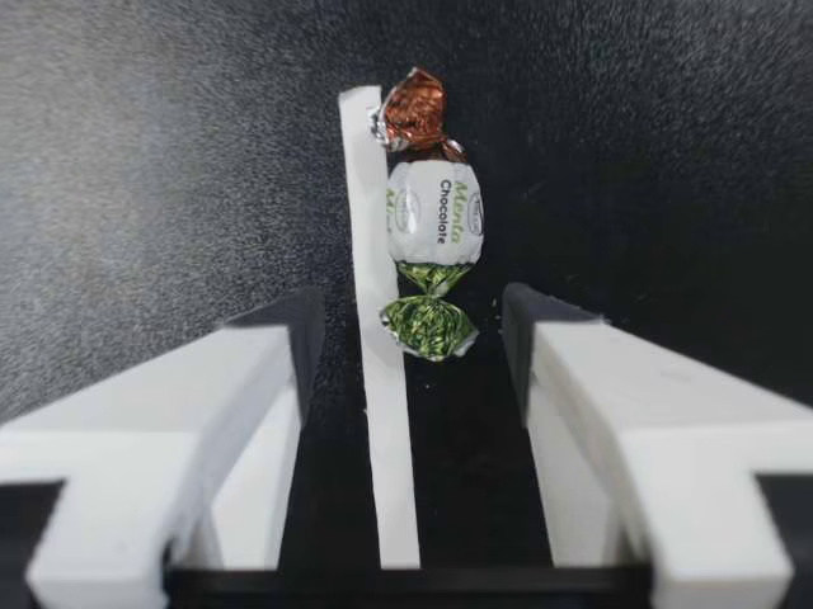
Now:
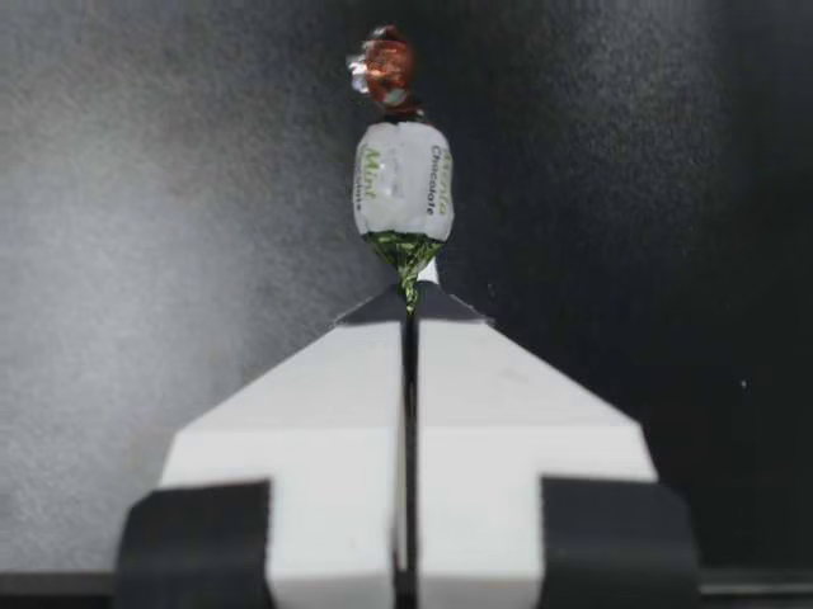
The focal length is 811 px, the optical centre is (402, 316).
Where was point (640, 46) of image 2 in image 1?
out of view
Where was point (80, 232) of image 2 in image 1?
out of view
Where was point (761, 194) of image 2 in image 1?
out of view
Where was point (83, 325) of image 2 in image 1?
out of view
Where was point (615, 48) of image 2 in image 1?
out of view
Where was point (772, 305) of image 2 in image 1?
out of view
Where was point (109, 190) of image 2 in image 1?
out of view
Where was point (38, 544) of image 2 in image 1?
out of view
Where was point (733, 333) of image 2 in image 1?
out of view
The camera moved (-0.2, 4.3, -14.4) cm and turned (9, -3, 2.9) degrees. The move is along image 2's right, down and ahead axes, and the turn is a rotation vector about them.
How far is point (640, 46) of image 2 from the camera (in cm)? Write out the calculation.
Match in image 1: out of view, so can't triangulate
Depth ≈ 32.4 cm
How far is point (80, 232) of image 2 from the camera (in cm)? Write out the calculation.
Match in image 1: out of view, so can't triangulate
Depth ≈ 34.4 cm
